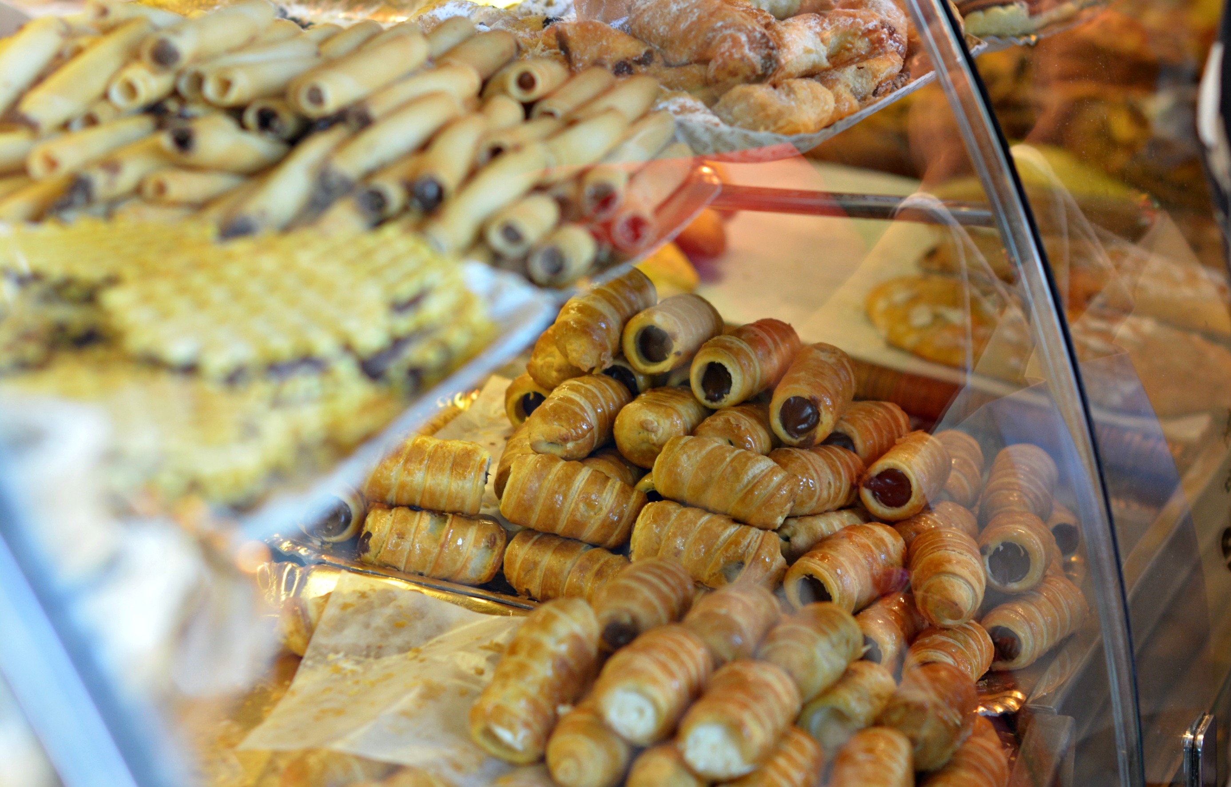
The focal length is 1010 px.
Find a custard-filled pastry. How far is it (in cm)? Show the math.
Pixel: (536, 680)
Edge pixels: (493, 755), (584, 601)
Size in the image = √((584 - 493)² + (755 - 601)²) = 179 px
Physical size ≈ 8.5 cm
Distance from the camera = focal length × physical size / size in the image = 1010 × 8.5 / 179 = 48.0 cm
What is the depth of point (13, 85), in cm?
43.6
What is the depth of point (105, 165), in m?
0.415
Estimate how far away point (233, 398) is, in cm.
37.6
